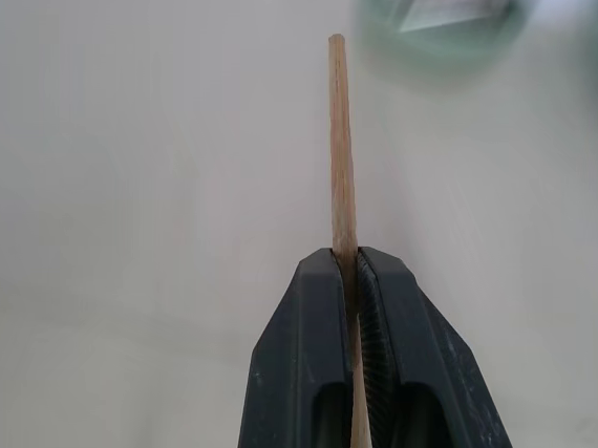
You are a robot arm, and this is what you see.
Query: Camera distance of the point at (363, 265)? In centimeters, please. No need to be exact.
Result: about 8cm
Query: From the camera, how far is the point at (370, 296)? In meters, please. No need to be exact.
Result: about 0.07m
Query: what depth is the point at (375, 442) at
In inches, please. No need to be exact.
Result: about 3in
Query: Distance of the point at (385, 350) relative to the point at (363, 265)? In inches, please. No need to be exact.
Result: about 1in
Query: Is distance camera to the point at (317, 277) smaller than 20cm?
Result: yes
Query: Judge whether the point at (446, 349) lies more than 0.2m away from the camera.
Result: no
